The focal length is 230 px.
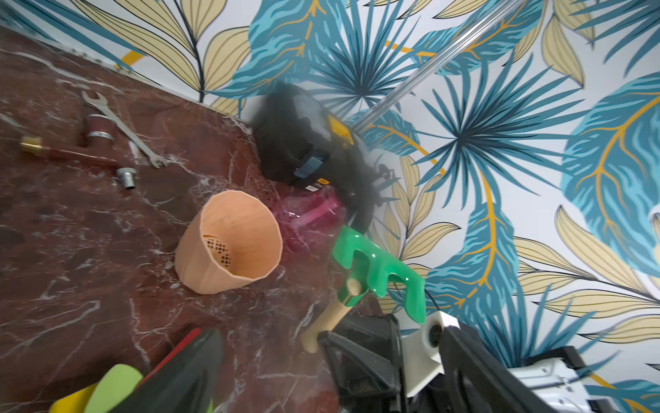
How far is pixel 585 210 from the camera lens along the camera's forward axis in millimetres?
574

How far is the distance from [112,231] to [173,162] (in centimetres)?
16.2

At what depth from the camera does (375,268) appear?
16.4 centimetres

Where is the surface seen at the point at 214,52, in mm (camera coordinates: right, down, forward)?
(-254, -316, 510)

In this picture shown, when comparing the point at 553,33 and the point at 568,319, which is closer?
the point at 568,319

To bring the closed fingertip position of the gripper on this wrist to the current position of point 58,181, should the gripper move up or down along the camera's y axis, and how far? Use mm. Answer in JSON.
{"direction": "up", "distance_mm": 80}

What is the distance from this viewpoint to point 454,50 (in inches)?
29.86

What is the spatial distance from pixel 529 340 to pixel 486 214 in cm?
33.2

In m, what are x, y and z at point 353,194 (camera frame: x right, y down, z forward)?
(0.048, -0.021, 0.467)

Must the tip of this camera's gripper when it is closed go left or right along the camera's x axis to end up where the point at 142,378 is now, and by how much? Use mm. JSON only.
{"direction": "left", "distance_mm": 220}

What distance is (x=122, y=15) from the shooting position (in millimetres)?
398

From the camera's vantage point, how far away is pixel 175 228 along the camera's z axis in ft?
1.289

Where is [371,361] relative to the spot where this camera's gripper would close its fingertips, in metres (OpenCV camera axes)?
(0.040, 0.090, 0.126)

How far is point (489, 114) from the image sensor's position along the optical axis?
2.300ft

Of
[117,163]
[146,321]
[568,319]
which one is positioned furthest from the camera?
[568,319]

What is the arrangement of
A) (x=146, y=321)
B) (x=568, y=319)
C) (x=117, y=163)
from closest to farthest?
1. (x=146, y=321)
2. (x=117, y=163)
3. (x=568, y=319)

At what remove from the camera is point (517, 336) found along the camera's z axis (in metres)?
0.639

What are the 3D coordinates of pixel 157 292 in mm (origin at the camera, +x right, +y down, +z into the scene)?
(-249, 118, 334)

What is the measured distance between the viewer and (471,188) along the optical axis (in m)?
0.717

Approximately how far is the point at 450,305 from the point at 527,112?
57.7cm

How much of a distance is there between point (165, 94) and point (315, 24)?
370mm

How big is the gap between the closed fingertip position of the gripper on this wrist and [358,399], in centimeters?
19.7

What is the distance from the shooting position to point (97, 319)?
0.277 metres

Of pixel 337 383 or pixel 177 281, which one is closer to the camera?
pixel 337 383

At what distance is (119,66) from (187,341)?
1.665 ft

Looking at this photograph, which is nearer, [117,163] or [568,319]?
[117,163]

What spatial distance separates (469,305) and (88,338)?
2.772ft
